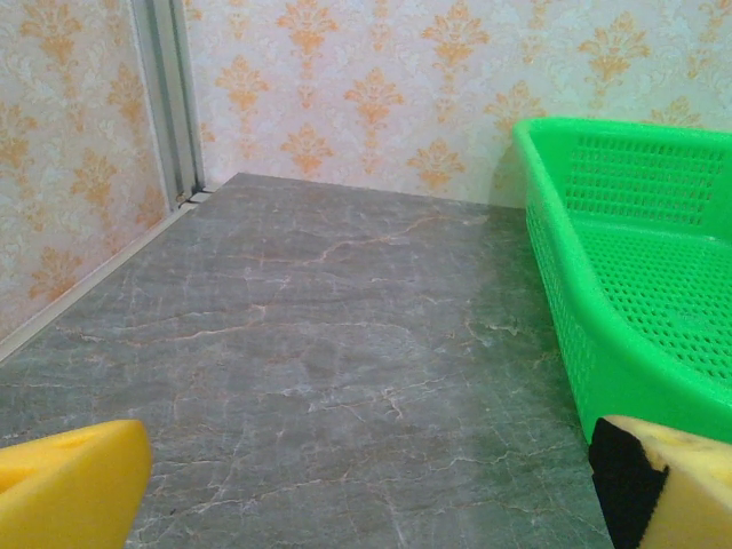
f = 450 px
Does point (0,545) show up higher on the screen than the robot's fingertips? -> No.
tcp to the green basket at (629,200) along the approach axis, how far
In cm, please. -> Approximately 35.9 cm.
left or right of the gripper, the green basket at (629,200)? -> Right.
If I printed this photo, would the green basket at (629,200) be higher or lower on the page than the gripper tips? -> Higher.
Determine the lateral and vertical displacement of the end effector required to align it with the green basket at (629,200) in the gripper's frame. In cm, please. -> Right by 25.6 cm / down by 5.2 cm.
